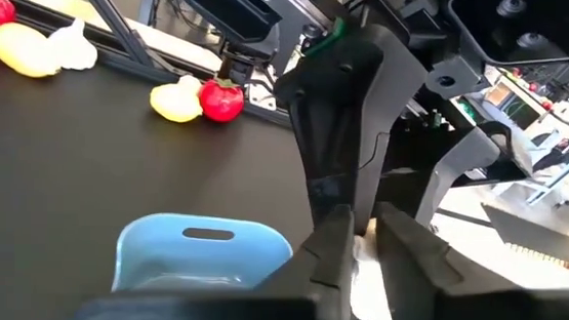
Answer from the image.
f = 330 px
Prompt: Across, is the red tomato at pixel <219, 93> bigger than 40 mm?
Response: Yes.

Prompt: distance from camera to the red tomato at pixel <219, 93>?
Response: 20.0 in.

